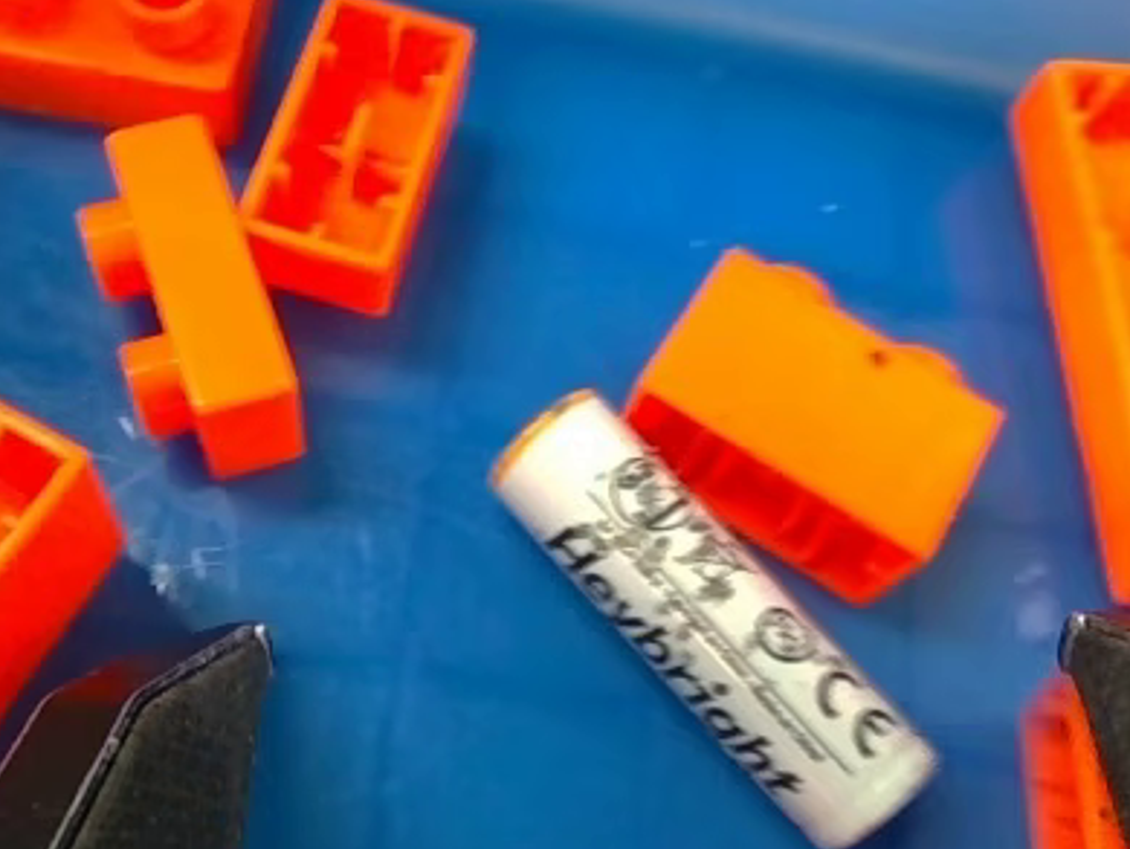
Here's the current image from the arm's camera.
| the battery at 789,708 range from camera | 10.7 cm. |
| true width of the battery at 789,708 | 1.4 cm. |
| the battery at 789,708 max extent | 5.1 cm. |
